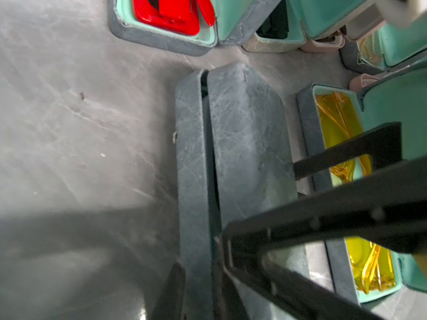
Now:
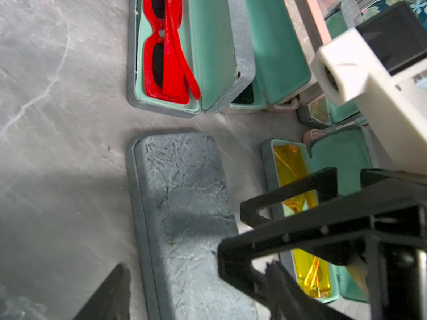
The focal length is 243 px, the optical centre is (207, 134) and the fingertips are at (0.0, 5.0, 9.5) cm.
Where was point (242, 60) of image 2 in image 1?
out of view
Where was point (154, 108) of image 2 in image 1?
[148, 38]
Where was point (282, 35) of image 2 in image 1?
out of view
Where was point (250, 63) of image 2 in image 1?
out of view
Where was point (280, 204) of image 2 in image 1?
[327, 171]
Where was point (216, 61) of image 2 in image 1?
out of view
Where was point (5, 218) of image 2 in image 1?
out of view
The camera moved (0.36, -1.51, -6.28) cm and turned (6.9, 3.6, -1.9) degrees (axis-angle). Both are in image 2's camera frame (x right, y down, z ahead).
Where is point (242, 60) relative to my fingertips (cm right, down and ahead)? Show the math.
Match in image 1: out of view, so can't triangulate
Depth by eye ≈ 17.4 cm
Right of the camera ≈ 2.5 cm
Down from the camera ≈ -4.9 cm
From the fingertips = (right, down, depth) − fingertips = (2.5, -4.9, 17.4) − (0.0, 5.0, 9.5) = (2.5, -9.9, 7.9) cm
Would closing now pinch that exact spot? no
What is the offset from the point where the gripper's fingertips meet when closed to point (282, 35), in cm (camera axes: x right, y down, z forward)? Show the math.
Match in image 1: out of view, so can't triangulate
Depth by eye ≈ 25.3 cm
Right of the camera ≈ 7.9 cm
Down from the camera ≈ -9.7 cm
From the fingertips = (right, down, depth) − fingertips = (7.9, -9.7, 25.3) − (0.0, 5.0, 9.5) = (7.9, -14.7, 15.8) cm
Would closing now pinch that exact spot? no
